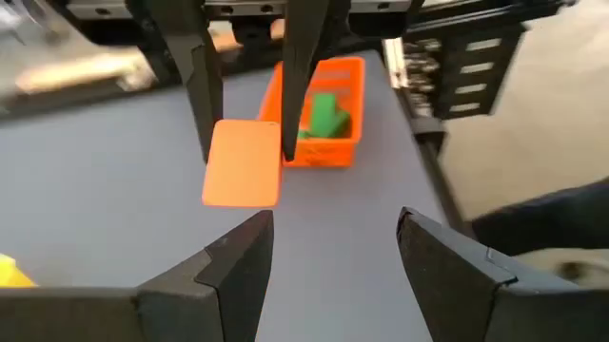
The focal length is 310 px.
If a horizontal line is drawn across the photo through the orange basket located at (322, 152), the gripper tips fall below it.
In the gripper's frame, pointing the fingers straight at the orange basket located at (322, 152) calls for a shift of 1 centimetre to the right and 4 centimetres down.
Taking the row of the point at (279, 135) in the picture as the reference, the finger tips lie below it.
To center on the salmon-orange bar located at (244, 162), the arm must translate left.
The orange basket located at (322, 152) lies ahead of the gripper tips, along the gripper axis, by 23 centimetres.
